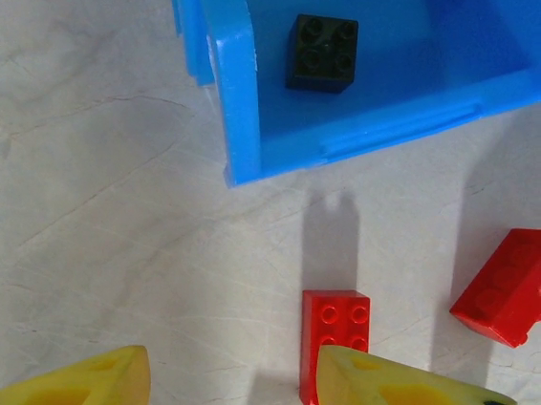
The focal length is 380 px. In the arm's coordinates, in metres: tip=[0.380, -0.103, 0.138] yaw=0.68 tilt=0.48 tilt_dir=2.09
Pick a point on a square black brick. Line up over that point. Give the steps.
Square black brick: pixel (321, 53)
Where the gripper would land: (212, 292)
Gap right in the image ≈ 0.054 m
Gap up in the image ≈ 0.124 m
Image right, in the arm's axes = (cos(yaw), sin(yaw)) = (cos(0.68), sin(0.68)) = (0.778, 0.629)
Image up, in the arm's axes = (-sin(yaw), cos(yaw)) = (-0.629, 0.778)
Move = gap right · image right + gap up · image up = 0.054 · (0.778, 0.629) + 0.124 · (-0.629, 0.778) = (-0.036, 0.130) m
New position = tip + move = (0.380, -0.103) + (-0.036, 0.130) = (0.344, 0.027) m
Distance to move = √((-0.036)² + 0.130²) = 0.135 m
Lined up before the move (within 0.02 m)? 0.135 ≥ 0.02, so no
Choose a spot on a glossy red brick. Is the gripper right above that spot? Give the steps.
Glossy red brick: pixel (341, 325)
Where the gripper would land: (212, 292)
Gap right in the image ≈ 0.066 m
Gap up in the image ≈ -0.014 m
Image right, in the arm's axes = (cos(yaw), sin(yaw)) = (cos(0.68), sin(0.68)) = (0.778, 0.629)
Image up, in the arm's axes = (-sin(yaw), cos(yaw)) = (-0.629, 0.778)
Move = gap right · image right + gap up · image up = 0.066 · (0.778, 0.629) + (-0.014) · (-0.629, 0.778) = (0.060, 0.031) m
New position = tip + move = (0.380, -0.103) + (0.060, 0.031) = (0.440, -0.072) m
Distance to move = √(0.060² + 0.031²) = 0.068 m
Lined up (within 0.02 m)? 0.068 ≥ 0.02, so no
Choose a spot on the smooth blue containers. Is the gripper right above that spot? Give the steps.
Smooth blue containers: pixel (240, 109)
Where the gripper would land: (212, 292)
Gap right in the image ≈ 0.006 m
Gap up in the image ≈ 0.074 m
Image right, in the arm's axes = (cos(yaw), sin(yaw)) = (cos(0.68), sin(0.68)) = (0.778, 0.629)
Image up, in the arm's axes = (-sin(yaw), cos(yaw)) = (-0.629, 0.778)
Move = gap right · image right + gap up · image up = 0.006 · (0.778, 0.629) + 0.074 · (-0.629, 0.778) = (-0.042, 0.061) m
New position = tip + move = (0.380, -0.103) + (-0.042, 0.061) = (0.338, -0.042) m
Distance to move = √((-0.042)² + 0.061²) = 0.074 m
Lined up (within 0.02 m)? 0.074 ≥ 0.02, so no
